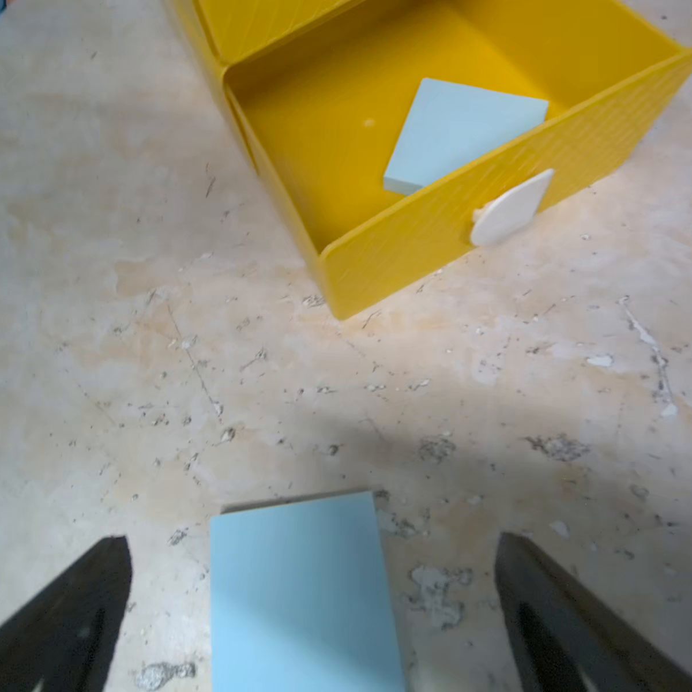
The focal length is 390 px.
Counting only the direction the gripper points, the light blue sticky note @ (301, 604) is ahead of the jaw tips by 3.5cm.
